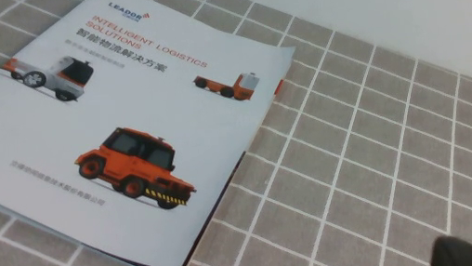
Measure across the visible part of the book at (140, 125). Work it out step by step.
Real size: about 20.9 cm
Opposite edges: (1, 65), (236, 166)
Size in pixels = sqrt((236 - 1)^2 + (166 - 65)^2) = 256 px
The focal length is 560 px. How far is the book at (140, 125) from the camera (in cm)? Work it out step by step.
Depth = focal length * real size / size in pixels = 560 * 20.9 / 256 = 45.7 cm
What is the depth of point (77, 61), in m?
0.491
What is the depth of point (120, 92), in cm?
47.7
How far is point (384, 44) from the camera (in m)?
0.633
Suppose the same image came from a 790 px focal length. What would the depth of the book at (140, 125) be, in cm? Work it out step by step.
Depth = focal length * real size / size in pixels = 790 * 20.9 / 256 = 64.5 cm
